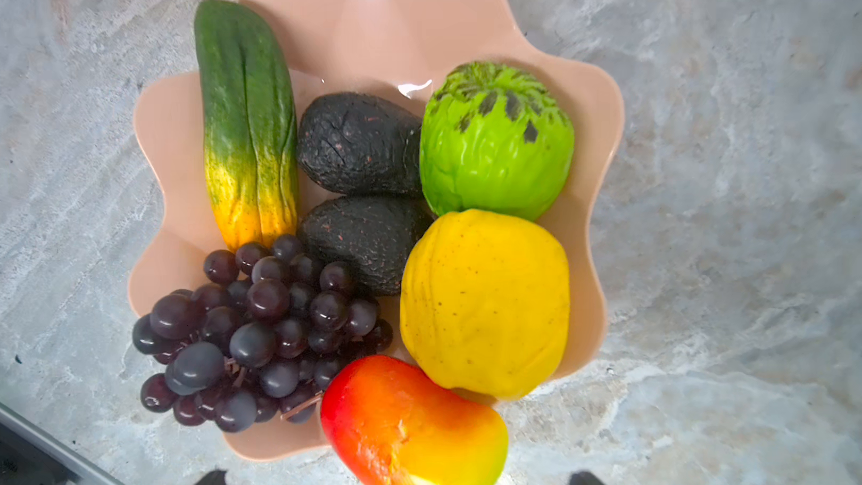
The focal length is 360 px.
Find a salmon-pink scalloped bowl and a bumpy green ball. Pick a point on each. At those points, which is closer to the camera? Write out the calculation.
Salmon-pink scalloped bowl: at (378, 35), depth ≈ 20.2 cm
Bumpy green ball: at (498, 133), depth ≈ 13.5 cm
Comparison: 13.5 < 20.2
Closer to the camera: bumpy green ball
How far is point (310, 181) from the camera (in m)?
0.218
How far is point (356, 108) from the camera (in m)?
0.181
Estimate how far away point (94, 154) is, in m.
0.282
